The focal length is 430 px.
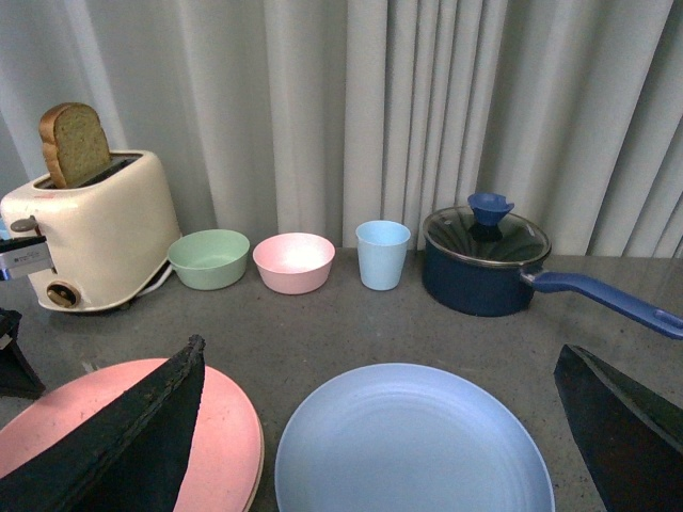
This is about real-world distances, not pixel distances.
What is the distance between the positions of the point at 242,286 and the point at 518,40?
520 millimetres

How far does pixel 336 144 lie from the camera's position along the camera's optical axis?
0.669m

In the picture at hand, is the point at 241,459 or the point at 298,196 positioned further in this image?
the point at 298,196

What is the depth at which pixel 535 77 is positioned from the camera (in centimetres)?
58.5

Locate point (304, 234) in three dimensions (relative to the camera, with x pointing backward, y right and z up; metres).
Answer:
(-0.671, -0.059, 0.043)

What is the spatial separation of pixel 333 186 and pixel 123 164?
31.5 centimetres

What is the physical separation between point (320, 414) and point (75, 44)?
0.602 m

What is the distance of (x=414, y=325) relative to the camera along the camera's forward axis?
55.2cm

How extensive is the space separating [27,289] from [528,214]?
0.783 metres

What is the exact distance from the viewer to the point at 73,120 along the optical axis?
0.530 metres

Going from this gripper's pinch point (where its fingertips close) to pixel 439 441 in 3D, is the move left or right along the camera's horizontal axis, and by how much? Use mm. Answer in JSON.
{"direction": "right", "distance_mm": 83}

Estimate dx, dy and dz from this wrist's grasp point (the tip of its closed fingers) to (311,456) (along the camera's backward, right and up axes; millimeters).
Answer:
(-274, -35, -150)

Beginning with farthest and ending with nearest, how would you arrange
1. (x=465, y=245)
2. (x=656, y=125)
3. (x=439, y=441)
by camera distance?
(x=656, y=125), (x=465, y=245), (x=439, y=441)

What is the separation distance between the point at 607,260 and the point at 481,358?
1.237 feet

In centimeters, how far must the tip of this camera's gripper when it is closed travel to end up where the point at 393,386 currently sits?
36.2

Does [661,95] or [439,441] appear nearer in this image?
[439,441]

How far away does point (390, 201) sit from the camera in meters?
0.687

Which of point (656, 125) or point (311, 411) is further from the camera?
point (656, 125)

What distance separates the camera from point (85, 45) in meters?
0.567

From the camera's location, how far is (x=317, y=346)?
0.515 metres

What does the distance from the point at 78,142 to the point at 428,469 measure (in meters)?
0.565

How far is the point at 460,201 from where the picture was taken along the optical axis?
686 mm

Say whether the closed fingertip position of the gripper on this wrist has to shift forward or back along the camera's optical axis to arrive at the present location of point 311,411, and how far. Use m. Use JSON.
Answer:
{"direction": "forward", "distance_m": 0.298}

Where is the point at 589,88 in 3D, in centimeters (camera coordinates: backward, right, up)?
(-60.0, 35.3, 24.7)

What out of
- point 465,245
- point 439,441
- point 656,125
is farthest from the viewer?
point 656,125

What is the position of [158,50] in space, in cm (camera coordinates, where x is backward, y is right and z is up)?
(-60.4, -26.3, 30.2)

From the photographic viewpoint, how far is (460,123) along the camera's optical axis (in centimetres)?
60.9
